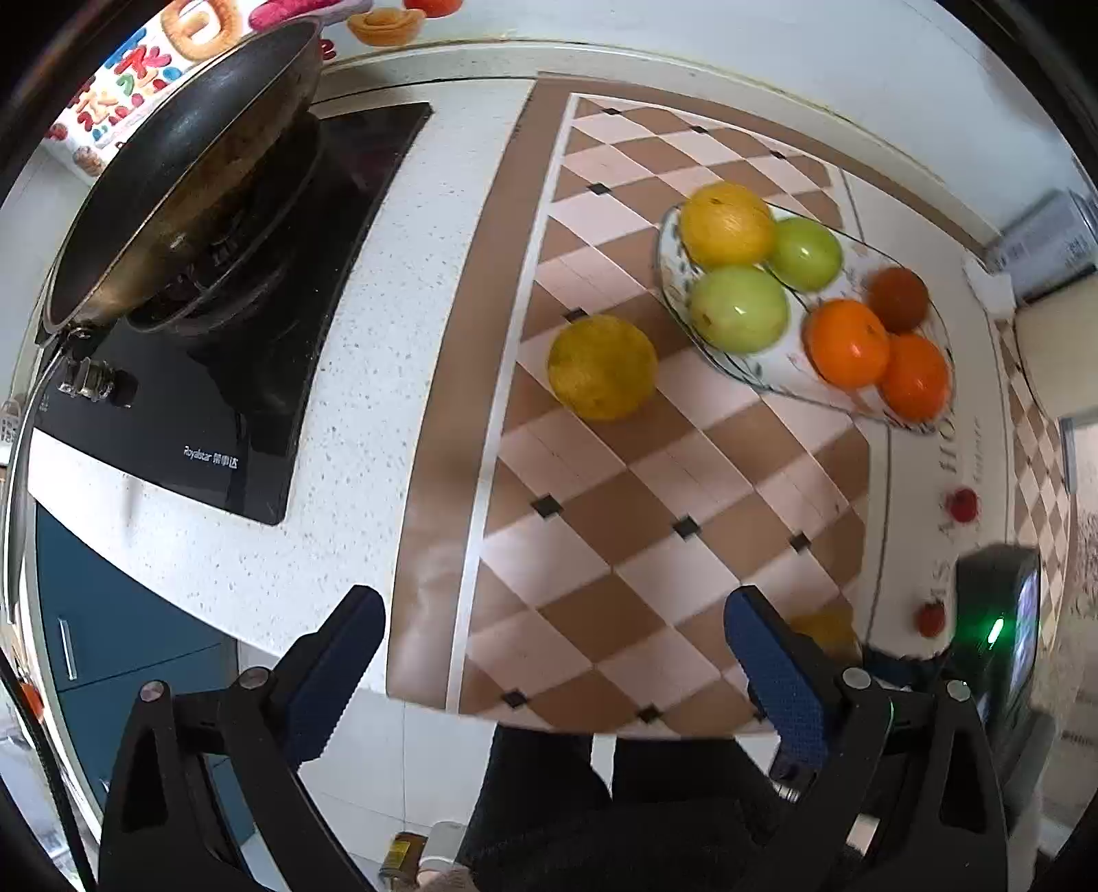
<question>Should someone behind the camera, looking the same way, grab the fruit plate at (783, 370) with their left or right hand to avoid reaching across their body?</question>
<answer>right</answer>
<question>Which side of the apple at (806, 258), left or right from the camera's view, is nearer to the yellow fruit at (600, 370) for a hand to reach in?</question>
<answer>left</answer>
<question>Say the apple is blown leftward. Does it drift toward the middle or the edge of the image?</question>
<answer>the middle</answer>
